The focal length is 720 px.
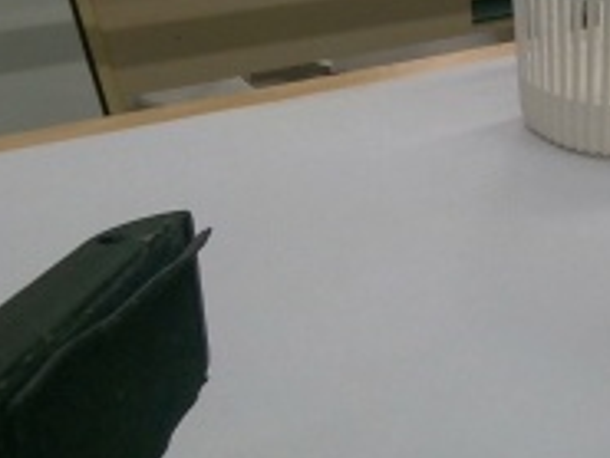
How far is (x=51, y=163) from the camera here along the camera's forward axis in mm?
449

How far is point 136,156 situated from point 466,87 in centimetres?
21.0

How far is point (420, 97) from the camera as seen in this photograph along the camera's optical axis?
0.463 meters

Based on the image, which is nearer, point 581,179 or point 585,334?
point 585,334

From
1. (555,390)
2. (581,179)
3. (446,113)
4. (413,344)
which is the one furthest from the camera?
(446,113)

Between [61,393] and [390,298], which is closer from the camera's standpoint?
[61,393]

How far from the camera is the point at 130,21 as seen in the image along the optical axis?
4.755ft

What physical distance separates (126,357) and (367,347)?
18.4 cm

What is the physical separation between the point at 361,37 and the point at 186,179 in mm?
1241

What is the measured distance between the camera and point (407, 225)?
0.323 m

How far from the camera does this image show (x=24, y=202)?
0.405 m

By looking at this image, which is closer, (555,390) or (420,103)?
(555,390)

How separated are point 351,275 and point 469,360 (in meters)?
0.074

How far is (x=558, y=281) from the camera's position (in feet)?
0.877

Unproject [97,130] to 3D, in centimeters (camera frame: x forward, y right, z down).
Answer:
(57.6, -15.1, -7.5)

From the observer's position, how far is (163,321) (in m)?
0.086

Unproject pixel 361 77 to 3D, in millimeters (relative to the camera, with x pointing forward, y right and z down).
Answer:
(575, 46, -122)

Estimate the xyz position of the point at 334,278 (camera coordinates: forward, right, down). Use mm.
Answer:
(296, 13, 20)

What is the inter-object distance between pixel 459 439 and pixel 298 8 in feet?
4.576

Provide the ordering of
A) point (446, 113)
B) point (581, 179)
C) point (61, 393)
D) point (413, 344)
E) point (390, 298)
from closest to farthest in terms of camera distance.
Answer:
point (61, 393)
point (413, 344)
point (390, 298)
point (581, 179)
point (446, 113)

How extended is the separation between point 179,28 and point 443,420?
136.7 centimetres

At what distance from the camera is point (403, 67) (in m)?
0.576

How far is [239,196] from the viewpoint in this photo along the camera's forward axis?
1.233 ft
